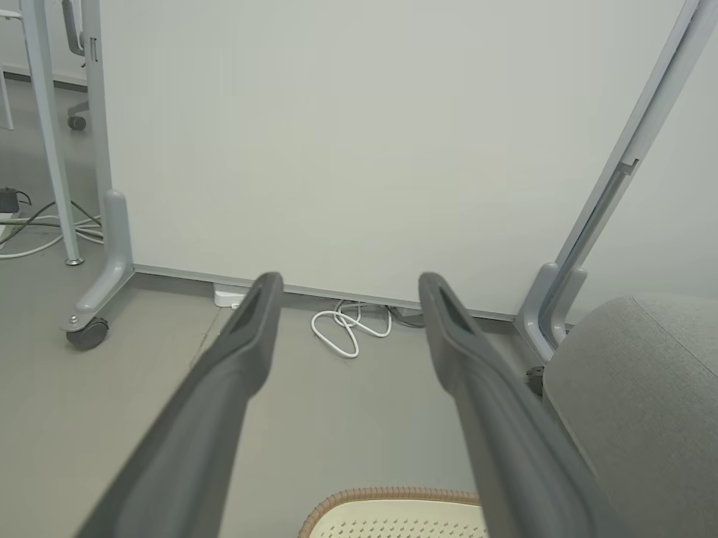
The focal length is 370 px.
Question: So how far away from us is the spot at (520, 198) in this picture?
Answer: 76.1cm.

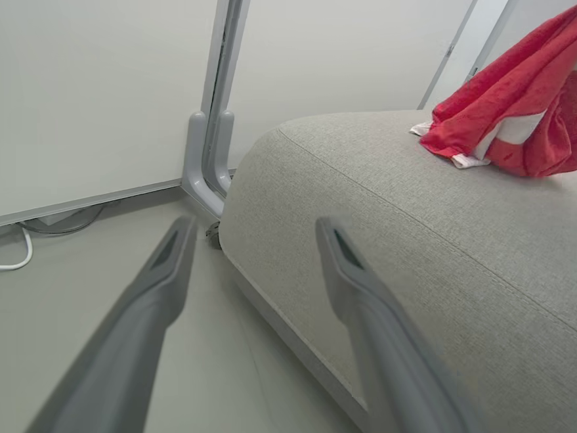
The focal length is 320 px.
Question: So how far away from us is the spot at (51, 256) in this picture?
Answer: 55.8cm.

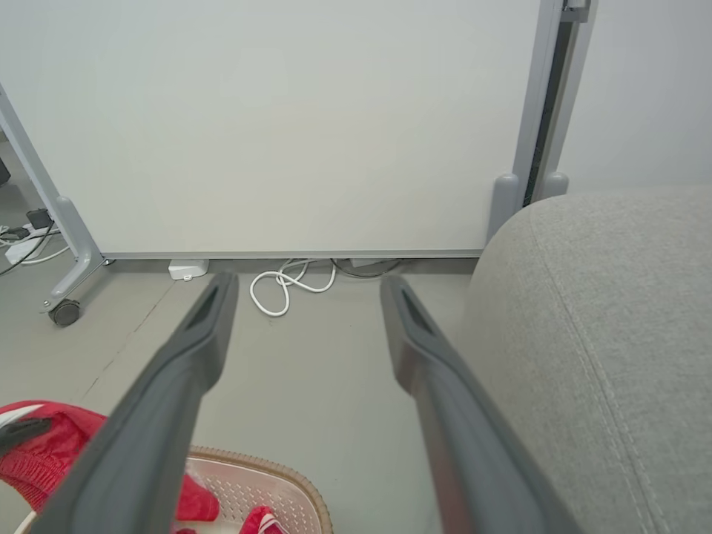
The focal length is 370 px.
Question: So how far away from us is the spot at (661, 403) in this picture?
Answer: 19.8cm.

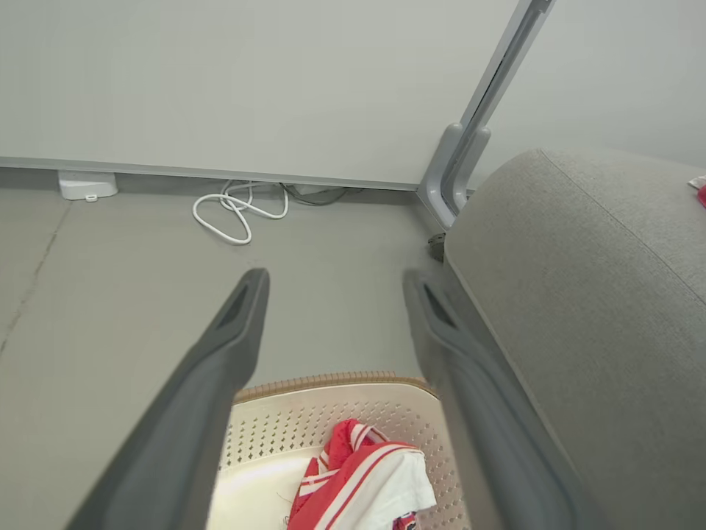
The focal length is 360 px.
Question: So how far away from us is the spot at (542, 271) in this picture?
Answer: 44.7cm.

